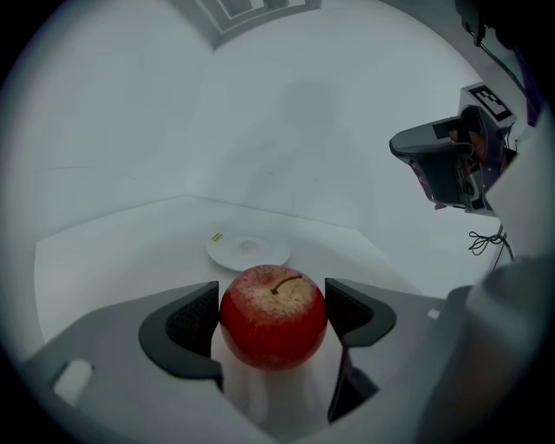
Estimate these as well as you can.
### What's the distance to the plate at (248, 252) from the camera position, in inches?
about 9.4 in

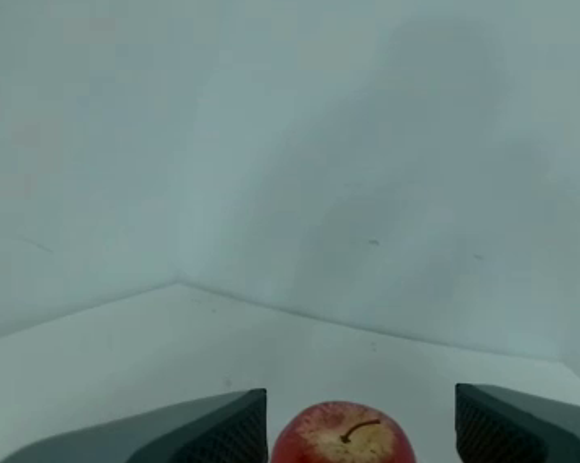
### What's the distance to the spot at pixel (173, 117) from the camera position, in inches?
about 21.2 in

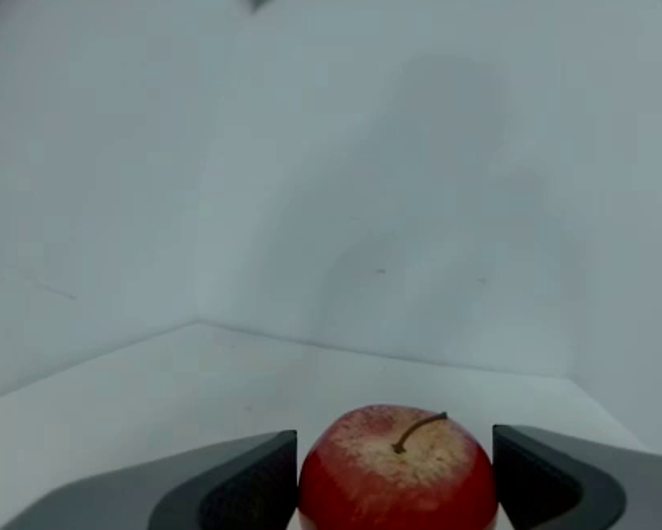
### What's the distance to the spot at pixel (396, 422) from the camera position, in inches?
about 3.1 in

